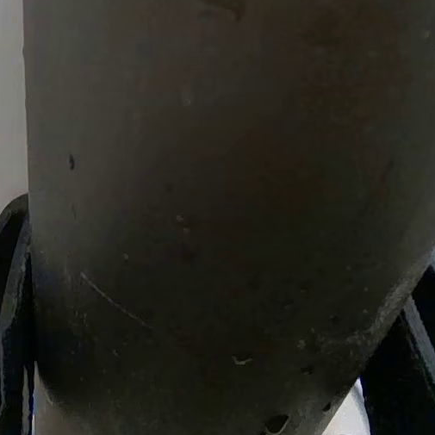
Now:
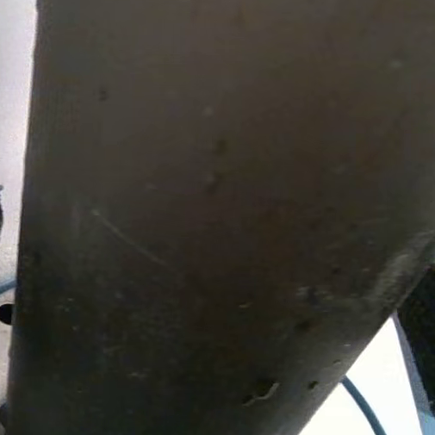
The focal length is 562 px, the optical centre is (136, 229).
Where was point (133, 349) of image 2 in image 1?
on the gripper
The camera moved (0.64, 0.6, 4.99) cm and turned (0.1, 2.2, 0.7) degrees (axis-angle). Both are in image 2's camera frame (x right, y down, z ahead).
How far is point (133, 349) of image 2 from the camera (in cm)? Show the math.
Same point in image 1: it moves with the camera, so can't triangulate
Depth ~ 7.3 cm
